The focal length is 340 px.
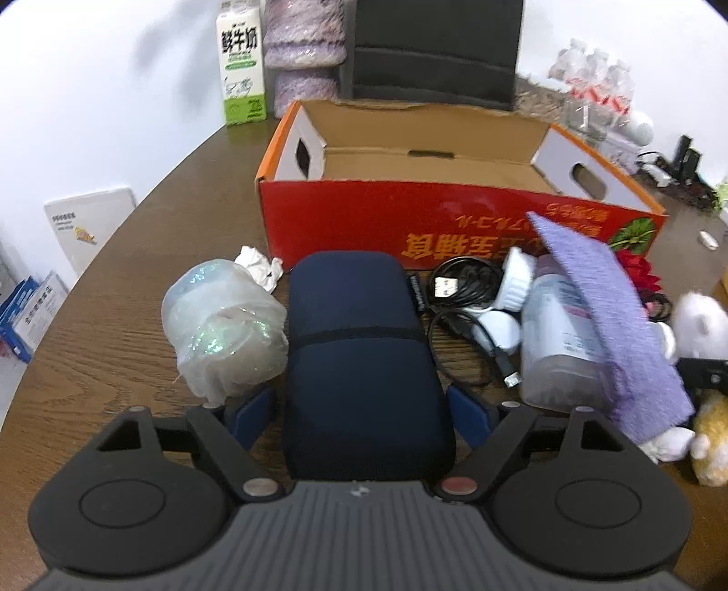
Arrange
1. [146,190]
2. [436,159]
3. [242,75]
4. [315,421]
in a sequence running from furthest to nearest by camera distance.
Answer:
1. [146,190]
2. [242,75]
3. [436,159]
4. [315,421]

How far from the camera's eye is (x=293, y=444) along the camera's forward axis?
4.37 inches

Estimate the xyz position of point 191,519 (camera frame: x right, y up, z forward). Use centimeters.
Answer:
(-2.9, -3.7, 4.4)

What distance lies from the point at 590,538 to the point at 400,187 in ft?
0.590

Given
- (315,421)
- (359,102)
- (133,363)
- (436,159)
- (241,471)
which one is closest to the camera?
(241,471)

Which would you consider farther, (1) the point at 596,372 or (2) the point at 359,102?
(2) the point at 359,102

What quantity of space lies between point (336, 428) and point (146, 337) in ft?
0.504

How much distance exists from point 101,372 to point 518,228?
28.9 cm

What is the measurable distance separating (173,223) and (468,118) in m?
0.350

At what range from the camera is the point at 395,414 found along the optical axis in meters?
0.116

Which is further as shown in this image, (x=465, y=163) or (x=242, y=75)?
(x=242, y=75)

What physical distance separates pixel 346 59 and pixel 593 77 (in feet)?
1.551

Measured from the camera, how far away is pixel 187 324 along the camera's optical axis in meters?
0.130

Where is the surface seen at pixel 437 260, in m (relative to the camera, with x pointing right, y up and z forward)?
(0.052, 0.030, 0.226)

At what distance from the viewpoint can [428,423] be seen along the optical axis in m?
0.117

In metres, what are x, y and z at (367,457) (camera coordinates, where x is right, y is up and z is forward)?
(0.002, -0.052, 0.107)

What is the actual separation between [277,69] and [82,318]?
452 millimetres

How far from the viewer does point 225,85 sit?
1.475 feet

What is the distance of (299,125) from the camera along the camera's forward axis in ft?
0.980

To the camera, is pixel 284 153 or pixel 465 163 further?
pixel 465 163

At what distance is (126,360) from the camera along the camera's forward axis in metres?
0.175

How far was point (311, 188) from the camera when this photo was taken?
180mm

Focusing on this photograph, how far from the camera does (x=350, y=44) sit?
1.352 feet
